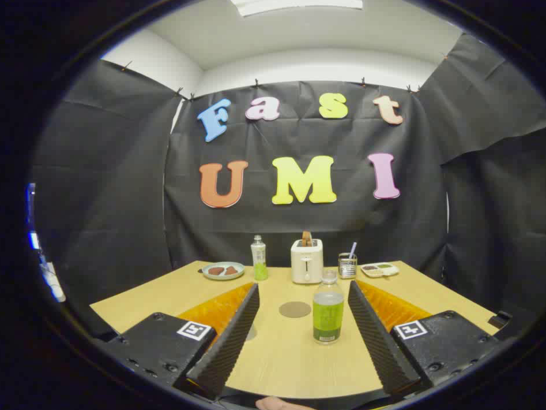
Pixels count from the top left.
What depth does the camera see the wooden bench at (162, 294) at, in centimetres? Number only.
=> 49.3
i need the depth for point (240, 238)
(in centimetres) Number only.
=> 100.5
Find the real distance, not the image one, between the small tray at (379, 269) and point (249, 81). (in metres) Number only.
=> 1.676
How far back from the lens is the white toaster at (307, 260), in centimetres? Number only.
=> 65.5
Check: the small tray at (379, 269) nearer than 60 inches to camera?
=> yes
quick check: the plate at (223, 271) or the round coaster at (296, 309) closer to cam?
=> round coaster
